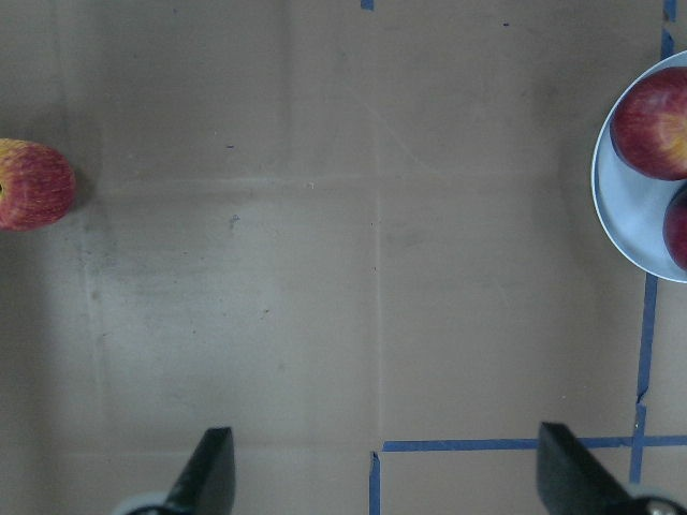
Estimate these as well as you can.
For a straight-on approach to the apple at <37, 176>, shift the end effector 23.8 cm left and 9.4 cm up.
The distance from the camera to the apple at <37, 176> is 36.3 cm.
